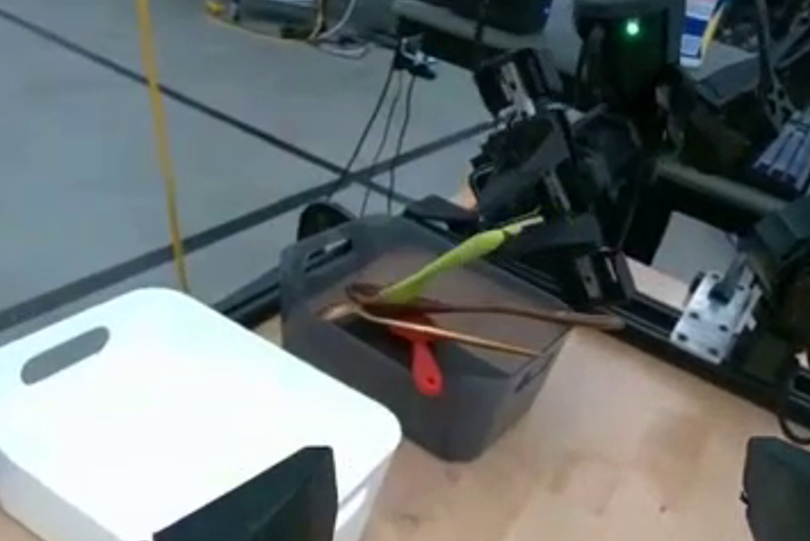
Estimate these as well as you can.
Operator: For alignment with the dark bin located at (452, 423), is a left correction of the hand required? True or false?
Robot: True
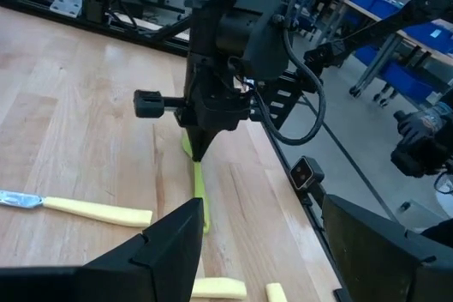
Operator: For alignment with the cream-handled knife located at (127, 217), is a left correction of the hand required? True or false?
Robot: True
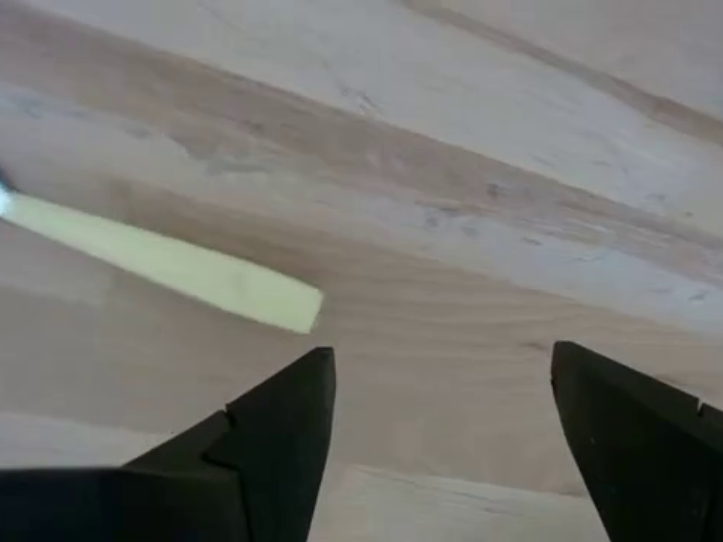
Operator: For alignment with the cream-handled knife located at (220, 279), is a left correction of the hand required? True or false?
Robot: True
